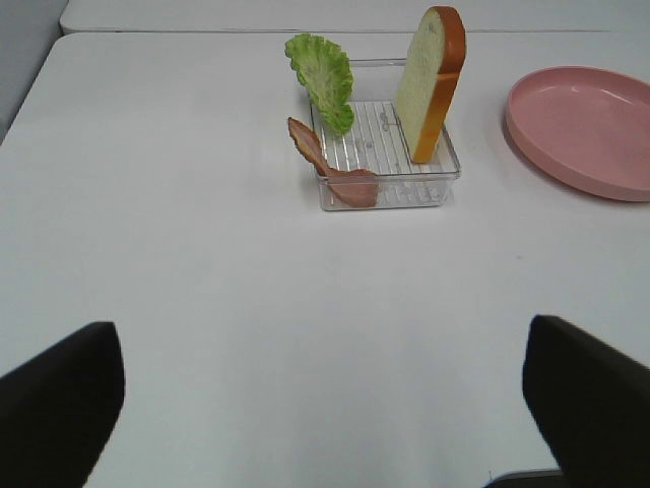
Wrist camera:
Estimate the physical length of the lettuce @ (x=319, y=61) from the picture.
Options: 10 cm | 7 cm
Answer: 10 cm
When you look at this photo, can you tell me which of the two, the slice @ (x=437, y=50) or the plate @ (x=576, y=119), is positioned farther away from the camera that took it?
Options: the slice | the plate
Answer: the plate
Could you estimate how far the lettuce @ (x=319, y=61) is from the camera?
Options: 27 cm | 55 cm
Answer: 55 cm
